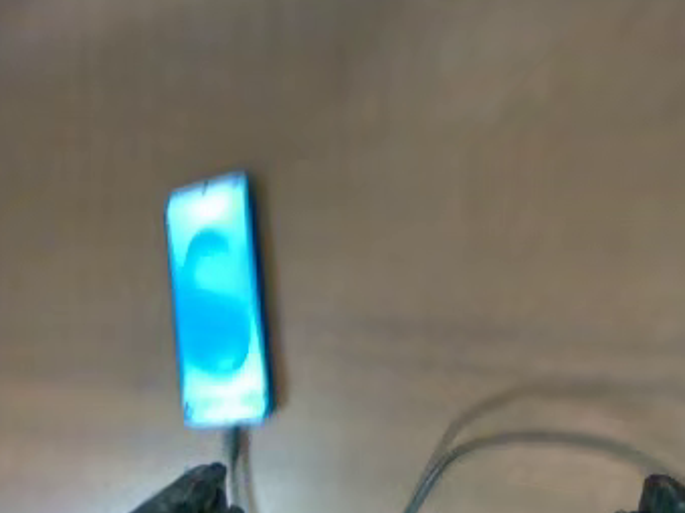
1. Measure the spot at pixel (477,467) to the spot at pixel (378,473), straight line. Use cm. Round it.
6
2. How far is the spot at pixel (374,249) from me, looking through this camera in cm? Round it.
40
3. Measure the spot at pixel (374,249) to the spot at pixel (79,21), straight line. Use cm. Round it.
34
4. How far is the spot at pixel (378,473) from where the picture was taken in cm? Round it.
39
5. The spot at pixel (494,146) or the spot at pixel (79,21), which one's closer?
spot at pixel (494,146)
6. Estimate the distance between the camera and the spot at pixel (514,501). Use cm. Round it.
35
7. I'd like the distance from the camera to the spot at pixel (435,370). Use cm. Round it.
38
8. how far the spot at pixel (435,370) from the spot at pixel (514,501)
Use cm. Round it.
8
